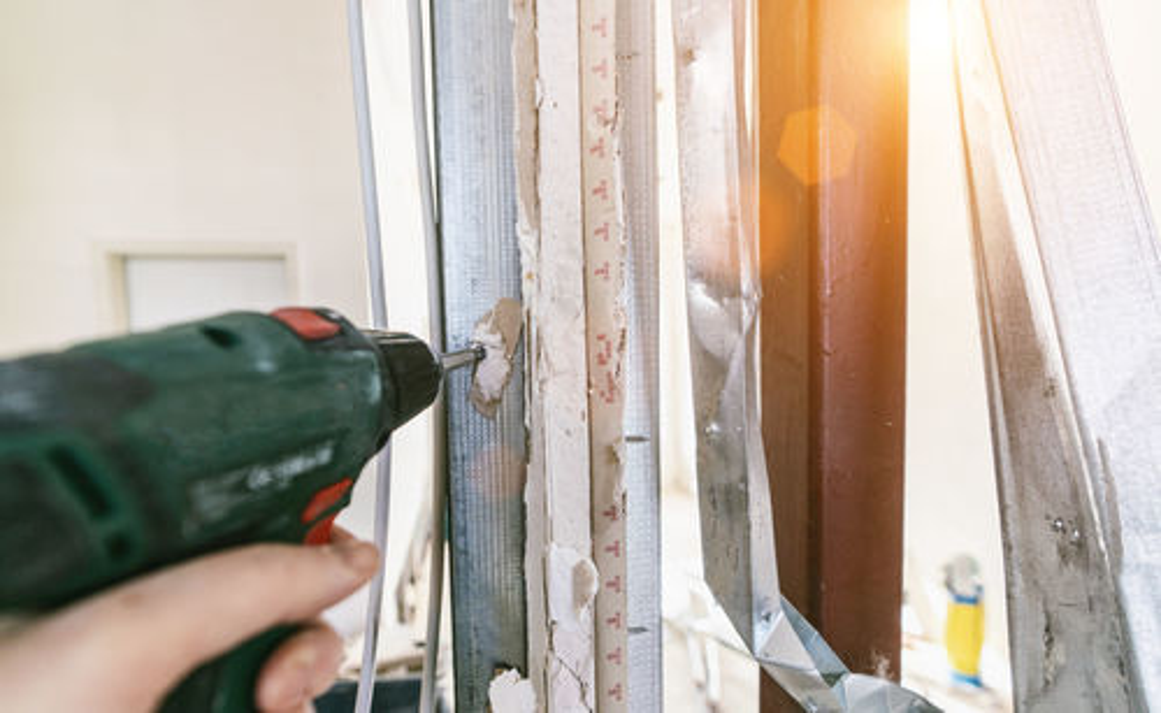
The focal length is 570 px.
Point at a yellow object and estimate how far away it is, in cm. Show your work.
Location: (964, 637)
Edge pixels: (964, 598), (967, 681)
Size in pixels = sqrt((967 - 964)^2 + (681 - 598)^2) = 83 px
True size ≈ 21.0 cm
Depth = focal length * true size / size in pixels = 570 * 21.0 / 83 = 144.2 cm
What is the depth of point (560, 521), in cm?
54.6
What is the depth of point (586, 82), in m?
0.542
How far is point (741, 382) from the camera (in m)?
0.582
